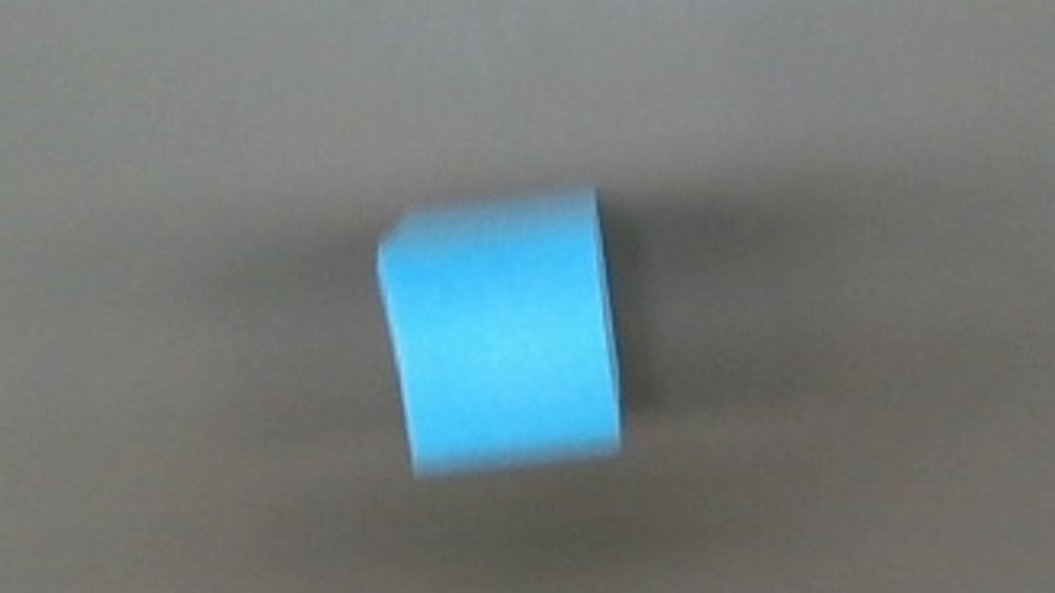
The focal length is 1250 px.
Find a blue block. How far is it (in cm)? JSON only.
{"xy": [498, 286], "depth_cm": 32.5}
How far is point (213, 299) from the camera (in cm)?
39.7
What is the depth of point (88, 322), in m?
0.400
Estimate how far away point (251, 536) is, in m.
0.427
